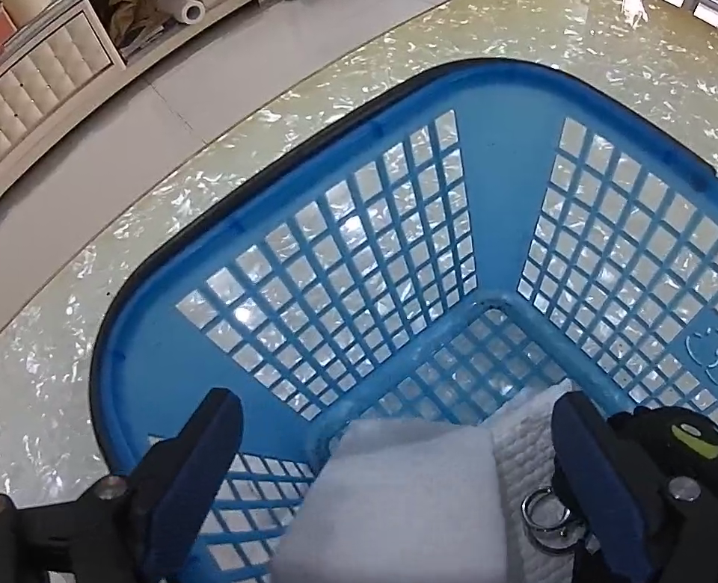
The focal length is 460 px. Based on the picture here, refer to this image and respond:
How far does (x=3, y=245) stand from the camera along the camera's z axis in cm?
102.6

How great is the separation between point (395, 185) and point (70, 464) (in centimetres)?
26.5

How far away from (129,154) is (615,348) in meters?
1.192

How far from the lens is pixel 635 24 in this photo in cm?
33.0

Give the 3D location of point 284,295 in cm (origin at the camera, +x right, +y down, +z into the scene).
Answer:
(-2.6, 0.2, 15.7)

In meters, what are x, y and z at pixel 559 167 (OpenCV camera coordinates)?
(0.072, -0.045, 0.151)

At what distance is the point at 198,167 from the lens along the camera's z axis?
0.334m

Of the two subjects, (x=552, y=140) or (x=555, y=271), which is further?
(x=555, y=271)

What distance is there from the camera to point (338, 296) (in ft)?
0.562

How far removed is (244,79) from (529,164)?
1.138m

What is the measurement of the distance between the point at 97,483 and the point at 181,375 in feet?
0.196

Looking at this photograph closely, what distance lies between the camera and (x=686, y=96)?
278 mm

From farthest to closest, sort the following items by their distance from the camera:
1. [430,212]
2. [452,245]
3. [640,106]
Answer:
1. [640,106]
2. [452,245]
3. [430,212]

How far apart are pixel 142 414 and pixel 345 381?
0.114m

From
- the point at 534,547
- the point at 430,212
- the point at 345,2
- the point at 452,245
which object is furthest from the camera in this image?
the point at 345,2

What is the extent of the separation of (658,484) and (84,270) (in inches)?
14.51

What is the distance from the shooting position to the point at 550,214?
0.559 ft

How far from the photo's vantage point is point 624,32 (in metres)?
0.326

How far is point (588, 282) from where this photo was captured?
174 millimetres

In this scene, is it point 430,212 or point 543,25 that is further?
point 543,25

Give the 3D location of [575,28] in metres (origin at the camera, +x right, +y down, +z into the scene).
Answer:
(0.196, -0.242, 0.337)

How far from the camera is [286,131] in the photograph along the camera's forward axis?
0.332 metres

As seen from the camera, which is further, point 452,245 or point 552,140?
point 452,245
